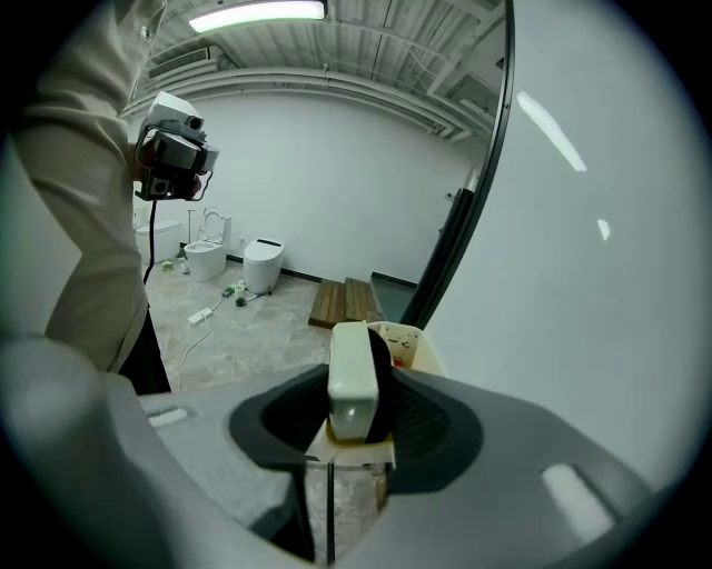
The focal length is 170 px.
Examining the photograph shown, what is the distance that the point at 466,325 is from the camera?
0.394 feet

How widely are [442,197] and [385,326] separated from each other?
8.143 ft

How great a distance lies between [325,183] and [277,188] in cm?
64.0

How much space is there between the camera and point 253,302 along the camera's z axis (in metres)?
1.553

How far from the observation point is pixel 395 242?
224.2 centimetres

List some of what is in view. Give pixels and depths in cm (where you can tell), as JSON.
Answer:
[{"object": "cream marker box", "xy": [411, 343], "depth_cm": 18.0}, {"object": "eraser", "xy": [353, 372]}]

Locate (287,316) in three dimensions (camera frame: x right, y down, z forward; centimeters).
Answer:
(-69.3, 31.0, 156.2)

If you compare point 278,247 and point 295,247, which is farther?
point 295,247

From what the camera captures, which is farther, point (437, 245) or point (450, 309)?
point (437, 245)

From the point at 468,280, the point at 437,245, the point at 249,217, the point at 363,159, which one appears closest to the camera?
the point at 468,280

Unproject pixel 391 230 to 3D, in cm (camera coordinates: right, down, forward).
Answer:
(44.1, -72.9, 217.4)

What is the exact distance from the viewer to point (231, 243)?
6.982ft

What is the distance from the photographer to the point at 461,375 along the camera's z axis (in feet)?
0.356

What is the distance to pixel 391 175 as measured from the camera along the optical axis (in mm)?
1890

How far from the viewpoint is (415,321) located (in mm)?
199

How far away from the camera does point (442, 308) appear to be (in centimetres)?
15.9

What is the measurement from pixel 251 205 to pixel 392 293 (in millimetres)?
2249

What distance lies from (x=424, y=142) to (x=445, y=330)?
2.584 m
